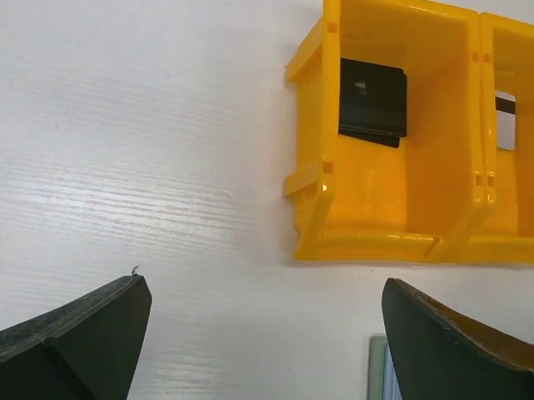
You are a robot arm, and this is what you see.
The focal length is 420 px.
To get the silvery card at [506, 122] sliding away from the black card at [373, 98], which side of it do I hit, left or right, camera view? left
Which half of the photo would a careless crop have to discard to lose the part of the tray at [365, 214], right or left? right
